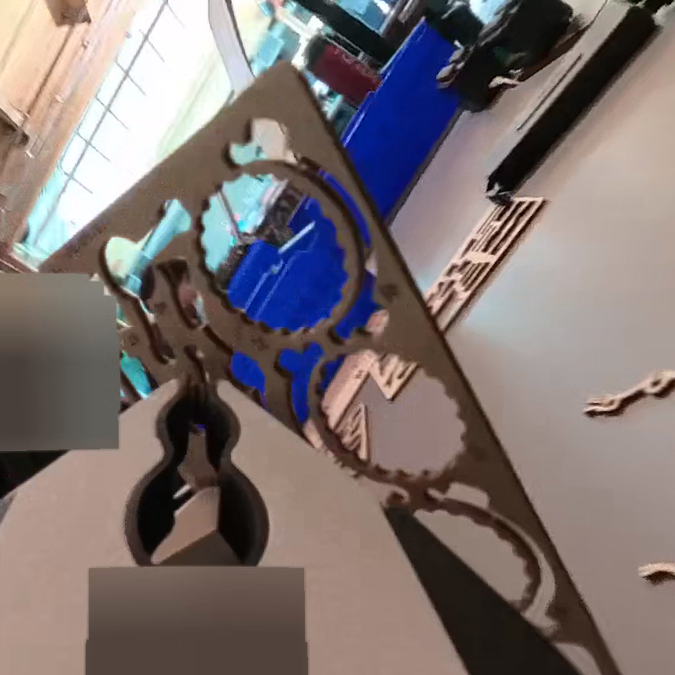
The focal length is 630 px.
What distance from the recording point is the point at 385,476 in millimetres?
152

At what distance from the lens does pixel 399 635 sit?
0.073 meters

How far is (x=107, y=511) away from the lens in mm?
84

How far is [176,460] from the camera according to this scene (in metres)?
0.123

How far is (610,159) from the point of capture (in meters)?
0.435

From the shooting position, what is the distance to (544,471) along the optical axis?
288 millimetres

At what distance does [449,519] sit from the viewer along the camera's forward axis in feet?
1.059
